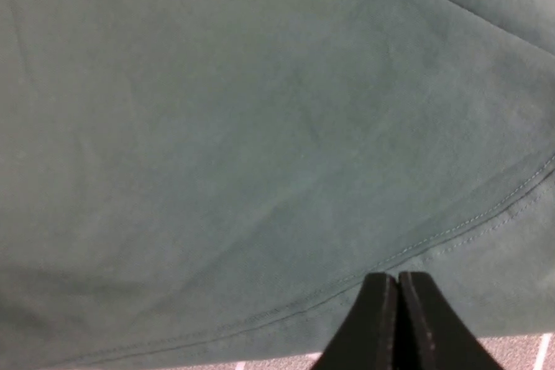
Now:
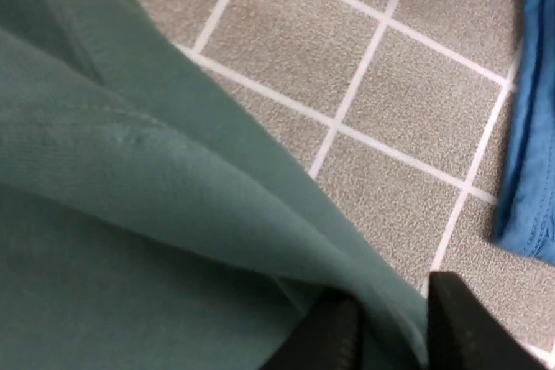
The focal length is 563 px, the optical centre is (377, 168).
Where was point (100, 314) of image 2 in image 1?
out of view
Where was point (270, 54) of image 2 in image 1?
out of view
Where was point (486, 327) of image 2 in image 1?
on the gripper
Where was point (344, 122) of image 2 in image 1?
out of view
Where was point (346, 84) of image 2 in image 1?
out of view
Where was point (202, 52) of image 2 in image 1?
out of view
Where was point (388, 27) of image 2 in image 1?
out of view
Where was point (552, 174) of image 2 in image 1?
out of view
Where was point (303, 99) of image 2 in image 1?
out of view
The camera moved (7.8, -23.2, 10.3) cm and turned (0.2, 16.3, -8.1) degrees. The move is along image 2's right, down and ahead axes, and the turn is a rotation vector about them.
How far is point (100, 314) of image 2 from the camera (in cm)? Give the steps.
Same point in image 1: out of view, so can't triangulate
Depth: about 14.1 cm
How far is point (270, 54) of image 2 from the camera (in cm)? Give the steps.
Same point in image 1: out of view, so can't triangulate
Depth: about 17.4 cm
